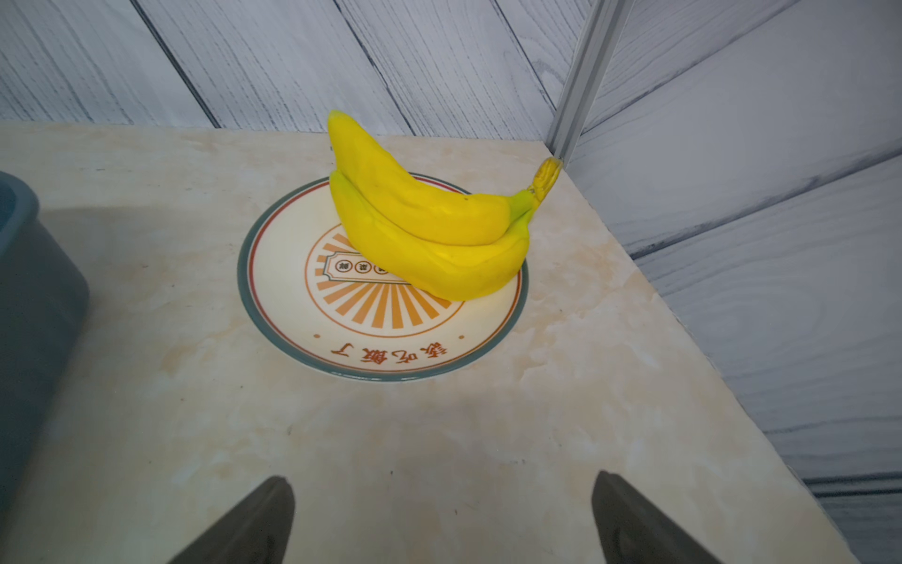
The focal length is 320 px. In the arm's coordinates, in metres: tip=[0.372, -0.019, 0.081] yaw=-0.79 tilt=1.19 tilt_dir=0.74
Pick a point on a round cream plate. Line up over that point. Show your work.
Round cream plate: at (391, 342)
Spot straight below the gripper: (427, 523)
Error right in the picture ≈ -0.027 m
Error up in the picture ≈ 0.085 m
Picture right, in the arm's axes = (cos(yaw), sin(yaw)) = (cos(-0.79), sin(-0.79)) = (0.704, -0.710)
Picture up, in the arm's axes = (-sin(yaw), cos(yaw)) = (0.710, 0.704)
Move = error right · picture right + error up · picture up = -0.027 · (0.704, -0.710) + 0.085 · (0.710, 0.704) = (0.041, 0.079) m
Goal = tip + move = (0.372, -0.019) + (0.041, 0.079) = (0.413, 0.060) m
Distance to move = √(0.041² + 0.079²) = 0.089 m
Lined up before moving (within 0.02 m)? 0.089 ≥ 0.02, so no
